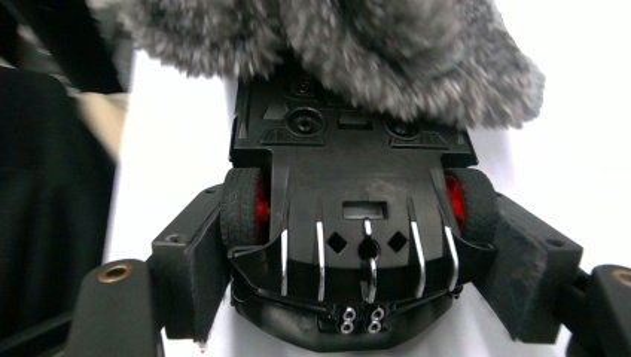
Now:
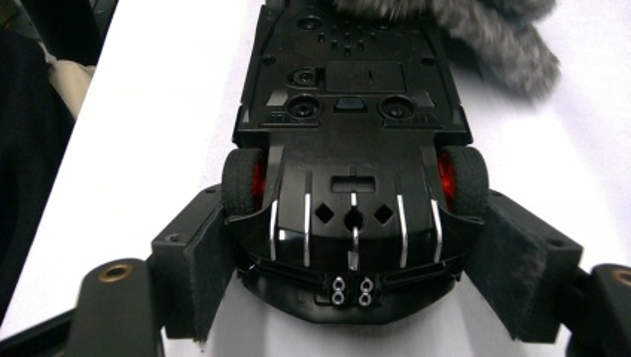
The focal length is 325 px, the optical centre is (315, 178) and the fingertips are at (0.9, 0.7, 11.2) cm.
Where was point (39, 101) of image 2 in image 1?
[77, 139]
